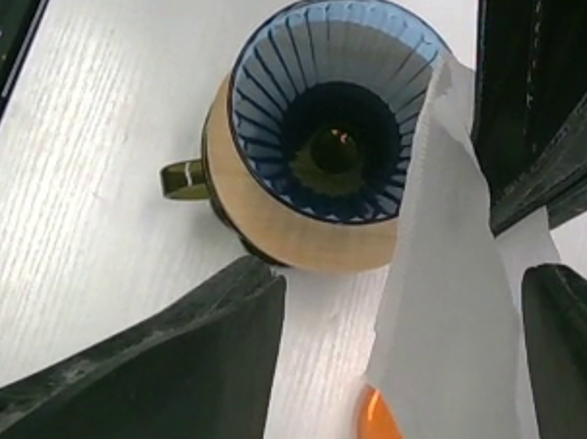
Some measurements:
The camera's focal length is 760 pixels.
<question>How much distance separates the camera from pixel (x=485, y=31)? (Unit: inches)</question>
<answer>6.9 inches.</answer>
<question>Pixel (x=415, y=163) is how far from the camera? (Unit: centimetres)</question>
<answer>19.1 centimetres.</answer>
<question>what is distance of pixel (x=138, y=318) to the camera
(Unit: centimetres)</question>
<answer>42.3 centimetres.</answer>
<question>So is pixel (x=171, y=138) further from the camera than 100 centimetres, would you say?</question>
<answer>No.</answer>
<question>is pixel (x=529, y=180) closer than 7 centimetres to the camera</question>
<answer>No.</answer>
